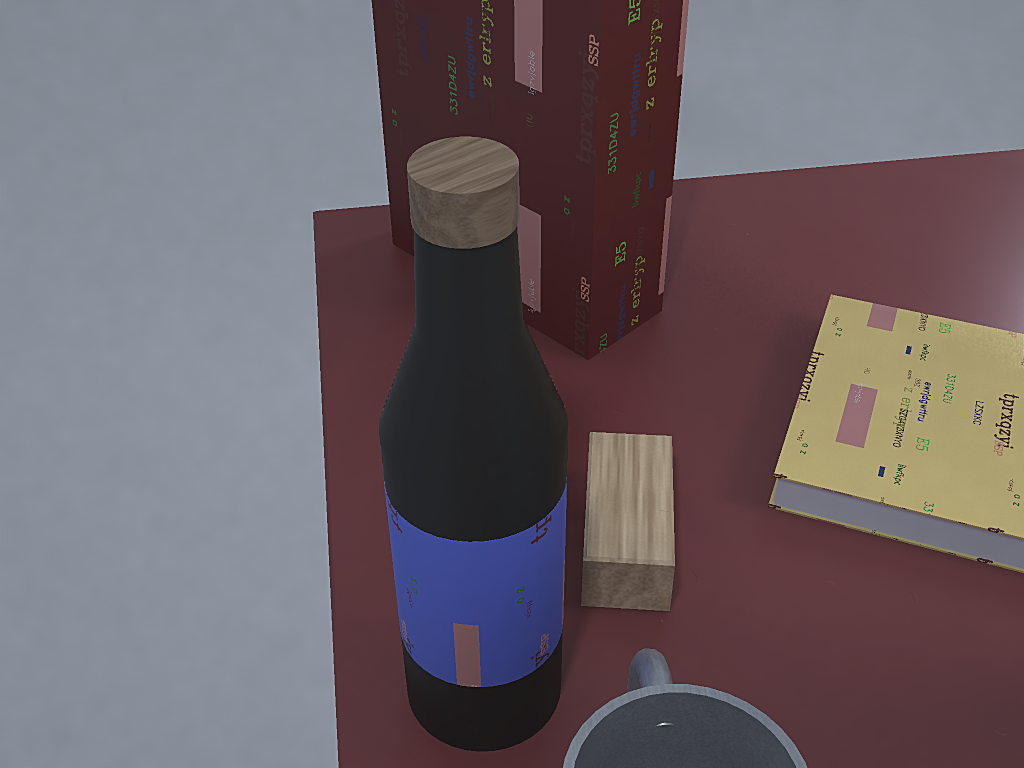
camera to the block @ <629, 522> distance pls
A) 50 centimeters B) 27 centimeters
A
Say how far the surface at <965, 626> is from the bottle @ <475, 464>.
A) 25 centimeters B) 41 centimeters C) 15 centimeters D) 68 centimeters
A
Measured from the camera, is the surface at <965, 626> farther than the bottle @ <475, 464>?
A) Yes B) No
A
What is the distance between the camera and the surface at <408, 133>?
A) 91 centimeters B) 64 centimeters
B
How far is the surface at <516, 557> from me, looking through this camera?
A) 13 centimeters B) 39 centimeters C) 23 centimeters D) 8 centimeters
B
Find the distance between the surface at <766, 417> and the camera.
A) 583 centimeters B) 59 centimeters C) 272 centimeters D) 127 centimeters
B
